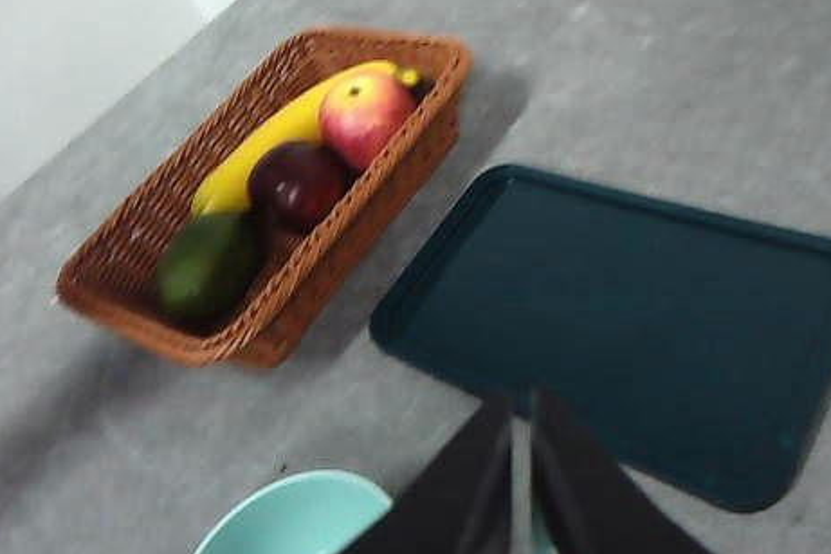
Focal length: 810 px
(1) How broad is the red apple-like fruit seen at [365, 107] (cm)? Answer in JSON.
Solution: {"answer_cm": 6.6}
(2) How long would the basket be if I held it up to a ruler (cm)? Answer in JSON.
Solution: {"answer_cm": 29.2}
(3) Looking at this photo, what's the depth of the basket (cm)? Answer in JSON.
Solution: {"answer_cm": 57.2}
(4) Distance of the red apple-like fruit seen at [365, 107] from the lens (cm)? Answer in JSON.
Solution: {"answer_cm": 55.6}
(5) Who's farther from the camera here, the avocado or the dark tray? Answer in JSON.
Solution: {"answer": "avocado"}
